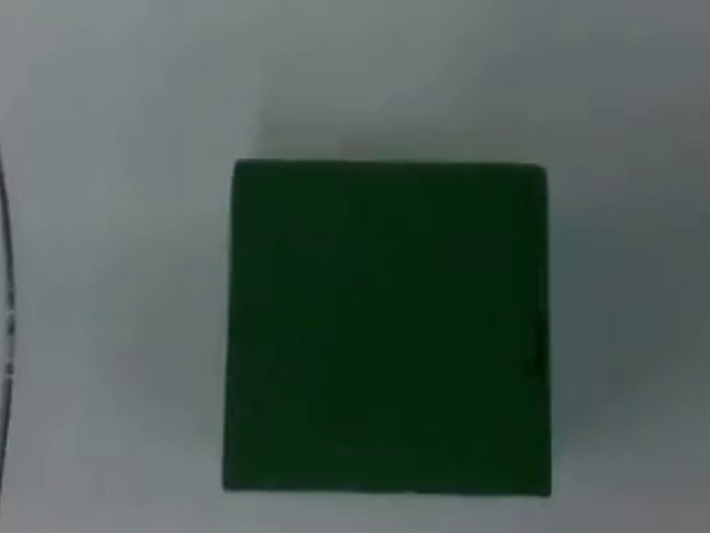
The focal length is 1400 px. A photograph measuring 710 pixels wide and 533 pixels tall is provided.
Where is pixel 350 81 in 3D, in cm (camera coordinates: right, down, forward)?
(-0.1, -3.6, 27.2)

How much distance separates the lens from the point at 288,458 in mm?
211

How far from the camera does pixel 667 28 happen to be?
10.64 inches

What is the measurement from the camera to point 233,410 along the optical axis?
0.21 meters

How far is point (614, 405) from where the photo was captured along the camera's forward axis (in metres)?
0.26

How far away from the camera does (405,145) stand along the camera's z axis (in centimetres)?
27.0

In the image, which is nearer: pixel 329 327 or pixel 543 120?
pixel 329 327

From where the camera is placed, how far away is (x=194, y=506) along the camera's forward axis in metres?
0.26

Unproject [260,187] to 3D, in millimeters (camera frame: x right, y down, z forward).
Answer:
(-15, -12, 218)

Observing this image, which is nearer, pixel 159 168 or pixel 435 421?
pixel 435 421

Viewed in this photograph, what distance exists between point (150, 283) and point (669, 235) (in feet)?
0.33

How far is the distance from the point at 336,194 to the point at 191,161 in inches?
2.46

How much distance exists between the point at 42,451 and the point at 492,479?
0.10m

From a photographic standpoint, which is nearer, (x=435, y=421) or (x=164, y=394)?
(x=435, y=421)

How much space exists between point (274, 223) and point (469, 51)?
7.5 centimetres

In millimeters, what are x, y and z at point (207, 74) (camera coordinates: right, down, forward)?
(-29, -38, 274)

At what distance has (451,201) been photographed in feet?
0.71

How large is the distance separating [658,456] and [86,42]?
0.445 ft

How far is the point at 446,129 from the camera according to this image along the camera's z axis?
10.61 inches

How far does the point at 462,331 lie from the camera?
8.32 inches

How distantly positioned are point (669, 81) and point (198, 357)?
0.343 feet
